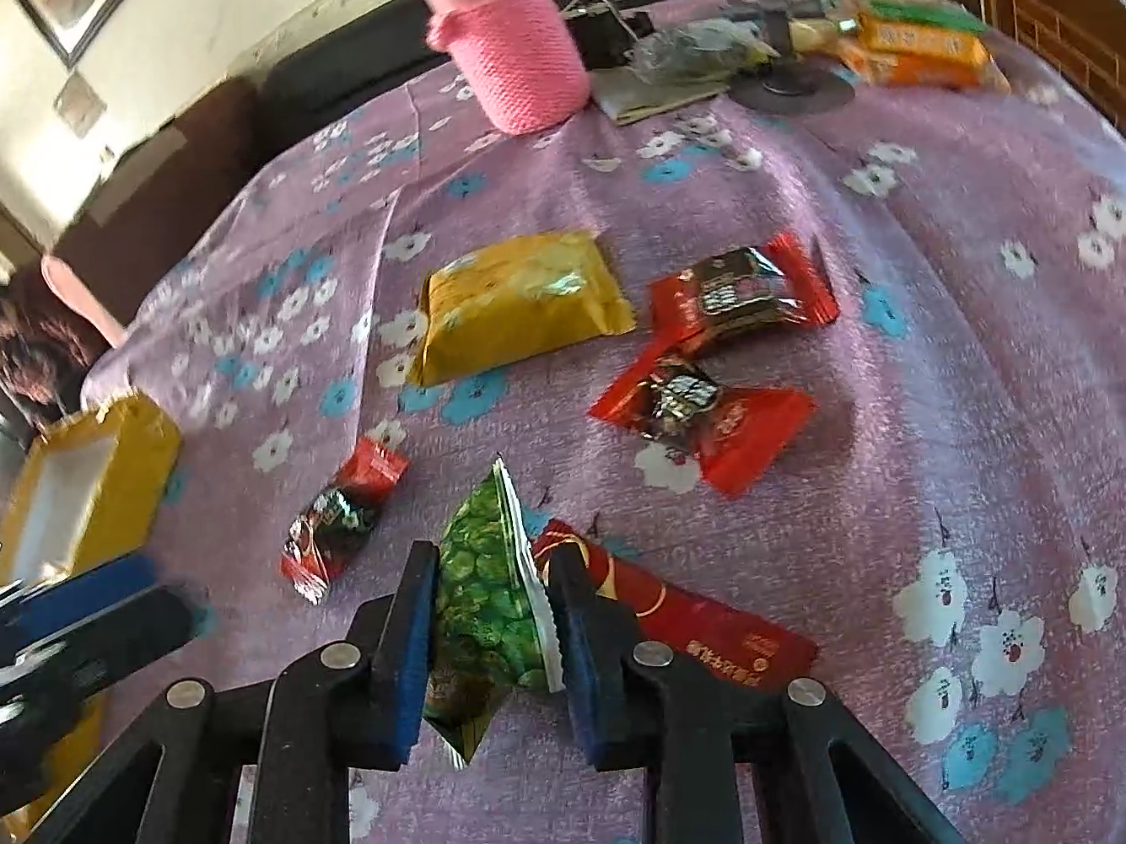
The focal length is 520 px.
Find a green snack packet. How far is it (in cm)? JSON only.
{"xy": [493, 637], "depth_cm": 9.2}
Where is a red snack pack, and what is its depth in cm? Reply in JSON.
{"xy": [330, 534], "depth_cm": 16.9}
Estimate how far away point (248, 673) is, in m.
0.167
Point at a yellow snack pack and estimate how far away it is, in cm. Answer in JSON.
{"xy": [521, 298], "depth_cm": 17.2}
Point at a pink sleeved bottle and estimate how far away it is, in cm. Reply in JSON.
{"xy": [498, 19], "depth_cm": 24.1}
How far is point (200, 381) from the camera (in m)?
0.306
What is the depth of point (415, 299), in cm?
24.4
